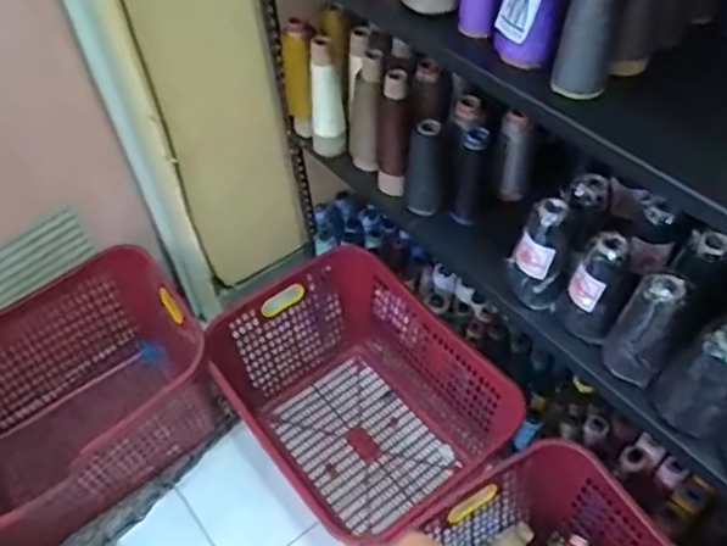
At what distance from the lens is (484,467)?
1134 millimetres

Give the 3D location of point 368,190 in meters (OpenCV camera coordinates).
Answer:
(0.009, -0.155, 1.284)

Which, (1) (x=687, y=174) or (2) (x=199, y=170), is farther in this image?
(2) (x=199, y=170)

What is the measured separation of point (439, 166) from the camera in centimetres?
117.0

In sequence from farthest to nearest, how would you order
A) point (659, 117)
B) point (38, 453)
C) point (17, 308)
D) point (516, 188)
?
point (38, 453) → point (17, 308) → point (516, 188) → point (659, 117)

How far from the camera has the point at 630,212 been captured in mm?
1032

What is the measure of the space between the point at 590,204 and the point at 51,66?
0.79 m

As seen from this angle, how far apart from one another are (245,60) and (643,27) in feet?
3.03

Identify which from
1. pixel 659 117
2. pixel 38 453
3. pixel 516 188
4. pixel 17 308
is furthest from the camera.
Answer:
pixel 38 453

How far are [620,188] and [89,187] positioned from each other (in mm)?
931

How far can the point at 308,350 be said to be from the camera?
4.998 ft

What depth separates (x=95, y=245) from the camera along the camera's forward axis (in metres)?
1.39

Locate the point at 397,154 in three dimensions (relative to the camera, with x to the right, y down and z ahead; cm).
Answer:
(5.8, -20.2, 115.7)

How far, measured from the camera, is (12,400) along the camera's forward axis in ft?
4.77

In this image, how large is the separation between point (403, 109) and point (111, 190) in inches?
23.75

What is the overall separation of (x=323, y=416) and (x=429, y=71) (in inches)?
30.57

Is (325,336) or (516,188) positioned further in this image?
(325,336)

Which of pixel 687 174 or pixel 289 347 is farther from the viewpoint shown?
pixel 289 347

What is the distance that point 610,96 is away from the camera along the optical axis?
926mm

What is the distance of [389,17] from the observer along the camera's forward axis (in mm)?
1005

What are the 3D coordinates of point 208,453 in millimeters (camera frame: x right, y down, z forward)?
(-330, 386, 1454)

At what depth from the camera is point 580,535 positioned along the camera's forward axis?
1.18m

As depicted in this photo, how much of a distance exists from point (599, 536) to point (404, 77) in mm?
832
